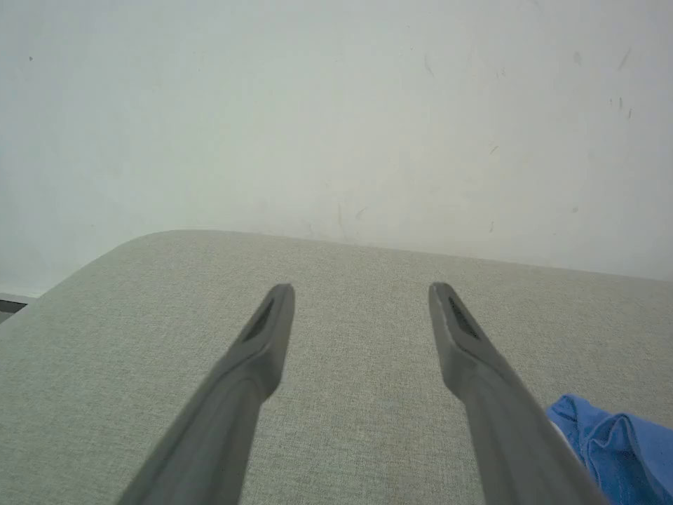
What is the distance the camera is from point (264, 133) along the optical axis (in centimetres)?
58.9

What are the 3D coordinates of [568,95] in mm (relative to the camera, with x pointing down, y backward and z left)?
(-225, -456, -329)

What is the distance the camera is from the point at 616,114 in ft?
1.479

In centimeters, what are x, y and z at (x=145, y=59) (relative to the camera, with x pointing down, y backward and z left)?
(-30.2, -57.5, 29.8)

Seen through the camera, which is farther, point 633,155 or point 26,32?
point 26,32

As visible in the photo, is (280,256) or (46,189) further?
(46,189)

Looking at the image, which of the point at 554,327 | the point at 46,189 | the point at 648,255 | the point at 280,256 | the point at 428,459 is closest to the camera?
the point at 428,459

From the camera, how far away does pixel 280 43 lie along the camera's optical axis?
520 millimetres

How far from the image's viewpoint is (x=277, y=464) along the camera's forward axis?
0.200 metres

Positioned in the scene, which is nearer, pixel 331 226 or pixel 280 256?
pixel 280 256

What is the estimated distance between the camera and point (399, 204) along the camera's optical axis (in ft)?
1.941

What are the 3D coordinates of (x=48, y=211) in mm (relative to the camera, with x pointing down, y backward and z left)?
(-85, -772, 600)

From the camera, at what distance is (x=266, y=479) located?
19.3 cm

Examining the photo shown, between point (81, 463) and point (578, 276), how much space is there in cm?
50.6

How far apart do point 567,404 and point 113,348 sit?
344mm

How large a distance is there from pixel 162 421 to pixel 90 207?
0.669 m

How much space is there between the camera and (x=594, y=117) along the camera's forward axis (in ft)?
1.507

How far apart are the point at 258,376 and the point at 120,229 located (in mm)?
798

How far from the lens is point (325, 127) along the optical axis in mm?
561

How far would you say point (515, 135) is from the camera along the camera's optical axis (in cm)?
49.7

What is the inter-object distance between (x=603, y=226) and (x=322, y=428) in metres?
0.571

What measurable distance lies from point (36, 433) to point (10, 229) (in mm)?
817

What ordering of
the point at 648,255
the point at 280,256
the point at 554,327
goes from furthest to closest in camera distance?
the point at 648,255
the point at 280,256
the point at 554,327
